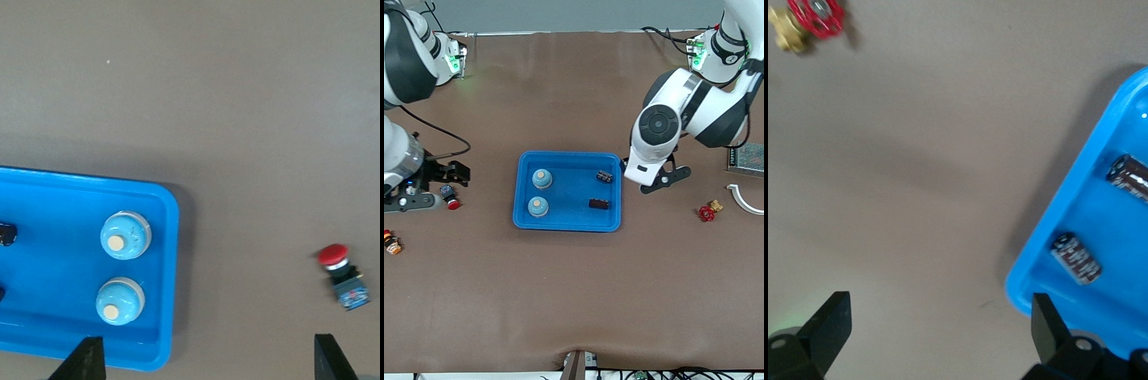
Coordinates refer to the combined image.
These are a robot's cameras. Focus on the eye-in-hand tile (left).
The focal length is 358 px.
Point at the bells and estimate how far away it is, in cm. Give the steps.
Pixel: (120, 300)
Endpoints: (96, 300), (145, 300)
Size in the image = 145 - 96 = 49 px
Real size ~ 6.3 cm
Depth = focal length * real size / size in the image = 358 * 6.3 / 49 = 46.0 cm
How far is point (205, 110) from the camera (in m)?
0.442
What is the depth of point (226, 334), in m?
0.503
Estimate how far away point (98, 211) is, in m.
0.479
